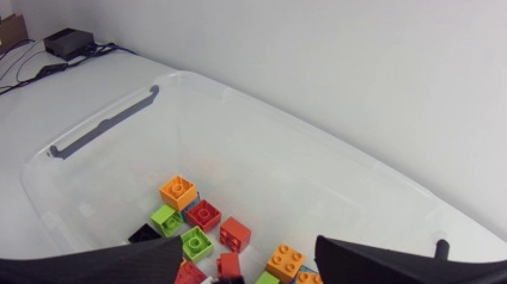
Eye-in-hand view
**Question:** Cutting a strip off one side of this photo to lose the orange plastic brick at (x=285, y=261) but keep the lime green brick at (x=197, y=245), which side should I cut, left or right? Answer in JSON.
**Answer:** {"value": "right"}

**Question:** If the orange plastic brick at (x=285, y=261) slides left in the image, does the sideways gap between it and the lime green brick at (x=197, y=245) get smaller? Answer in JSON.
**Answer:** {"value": "yes"}

